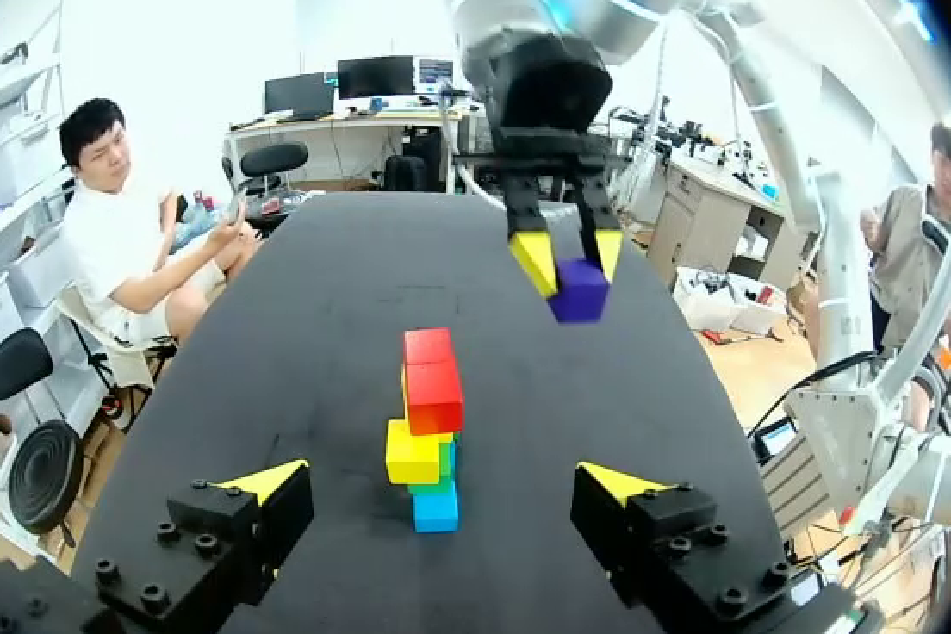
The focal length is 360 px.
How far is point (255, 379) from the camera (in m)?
0.350
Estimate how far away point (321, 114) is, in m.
2.231
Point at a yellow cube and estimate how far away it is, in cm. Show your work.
Location: (410, 455)
Edges: (387, 450), (440, 455)
Apparent span = sqrt((440 - 387)**2 + (455 - 450)**2) = 53 px
True span ~ 3.1 cm
Depth = focal length * true span / apparent span = 360 * 3.1 / 53 = 21.1 cm
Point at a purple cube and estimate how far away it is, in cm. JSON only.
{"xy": [579, 300], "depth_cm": 21.1}
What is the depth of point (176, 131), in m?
1.574
